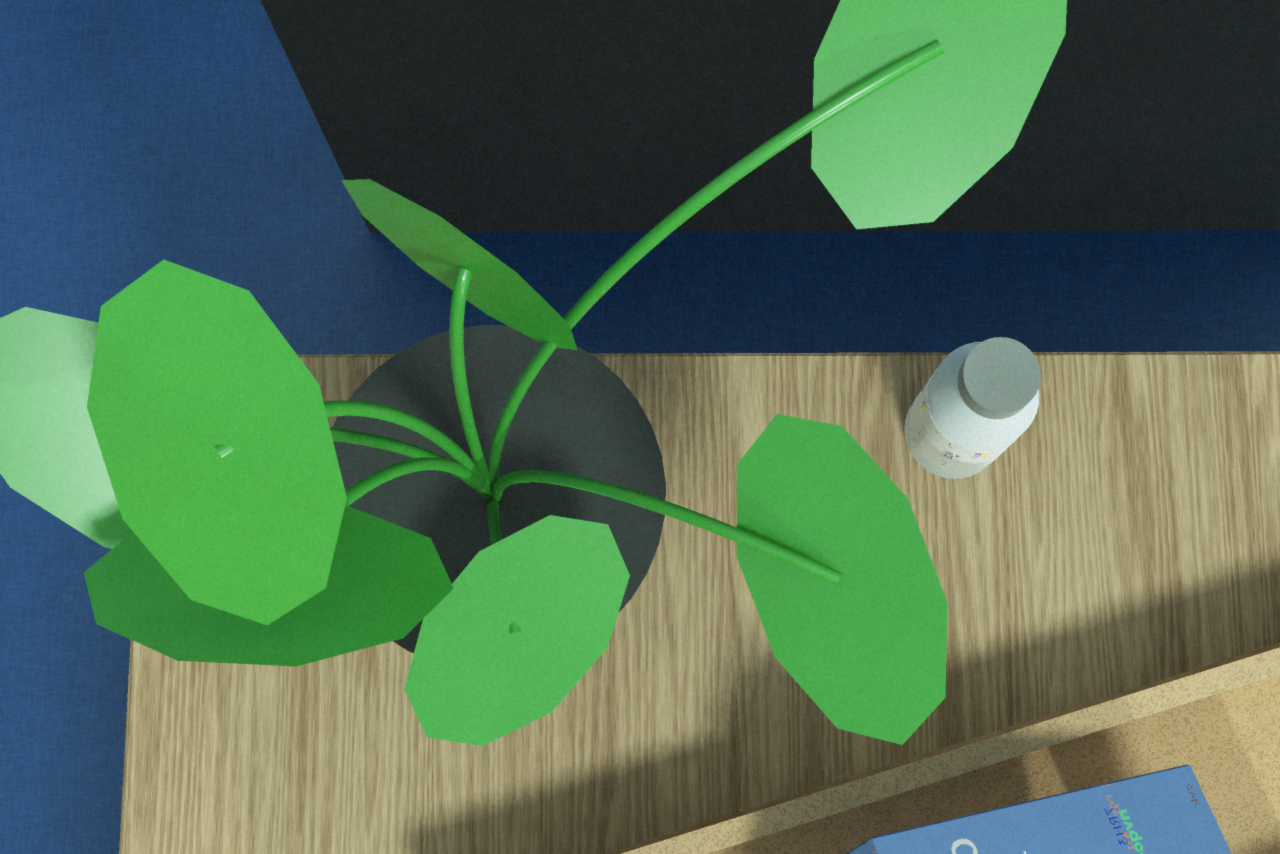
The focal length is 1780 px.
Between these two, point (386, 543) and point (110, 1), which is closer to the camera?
point (386, 543)

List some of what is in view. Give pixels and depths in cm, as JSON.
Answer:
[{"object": "bottle", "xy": [973, 407], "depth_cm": 69.4}]

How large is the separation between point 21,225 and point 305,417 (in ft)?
4.091

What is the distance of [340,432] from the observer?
533 mm

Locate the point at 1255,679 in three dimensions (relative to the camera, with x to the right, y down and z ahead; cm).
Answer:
(24.1, 9.9, 69.8)

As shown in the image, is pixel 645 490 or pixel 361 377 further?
pixel 361 377

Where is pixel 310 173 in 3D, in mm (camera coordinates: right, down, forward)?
(-290, -223, 1564)

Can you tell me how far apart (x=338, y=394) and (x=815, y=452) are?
0.351 m

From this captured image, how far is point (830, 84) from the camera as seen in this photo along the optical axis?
0.447 metres

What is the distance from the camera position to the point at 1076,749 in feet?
2.503

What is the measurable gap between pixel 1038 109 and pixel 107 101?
2.680ft

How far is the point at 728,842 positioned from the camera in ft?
2.246

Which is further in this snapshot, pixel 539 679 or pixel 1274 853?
pixel 1274 853

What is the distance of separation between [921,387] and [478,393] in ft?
0.735

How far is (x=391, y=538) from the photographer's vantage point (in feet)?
1.534

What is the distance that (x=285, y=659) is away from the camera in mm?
440

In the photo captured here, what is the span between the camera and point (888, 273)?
1547 millimetres

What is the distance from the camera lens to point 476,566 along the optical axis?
59.2 centimetres
